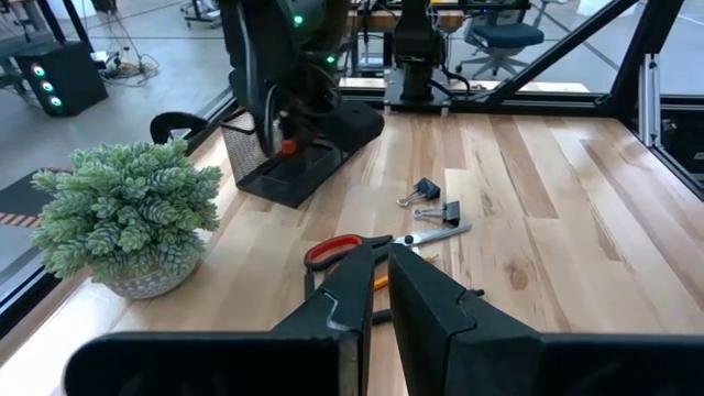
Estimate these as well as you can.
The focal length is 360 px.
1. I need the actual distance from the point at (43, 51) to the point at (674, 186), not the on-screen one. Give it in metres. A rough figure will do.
~3.67 metres
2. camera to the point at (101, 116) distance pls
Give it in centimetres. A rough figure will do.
~280 centimetres
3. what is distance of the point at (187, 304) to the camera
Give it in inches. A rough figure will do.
~13 inches
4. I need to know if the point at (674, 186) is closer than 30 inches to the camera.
Yes
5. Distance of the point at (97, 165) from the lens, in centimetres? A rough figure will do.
~29 centimetres
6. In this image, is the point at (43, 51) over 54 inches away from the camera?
Yes
